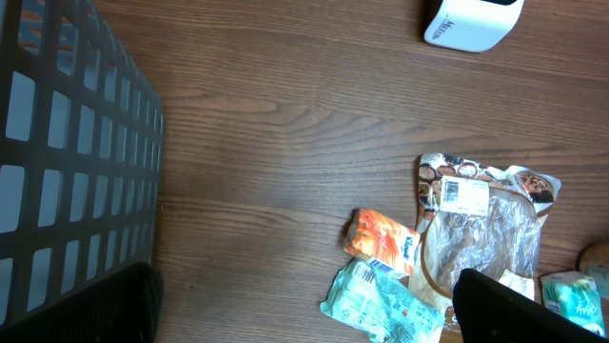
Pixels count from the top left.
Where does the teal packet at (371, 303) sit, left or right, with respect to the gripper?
Right.
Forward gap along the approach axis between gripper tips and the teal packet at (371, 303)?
Roughly 0.168 metres.
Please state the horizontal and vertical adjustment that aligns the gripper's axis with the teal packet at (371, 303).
Right 0.072 metres / down 0.204 metres.
